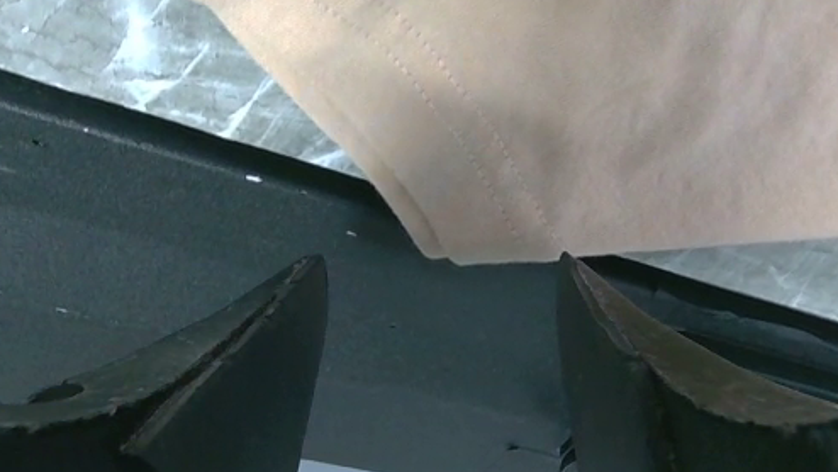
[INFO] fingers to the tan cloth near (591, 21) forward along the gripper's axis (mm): 29
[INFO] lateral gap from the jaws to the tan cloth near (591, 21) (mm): right: 30
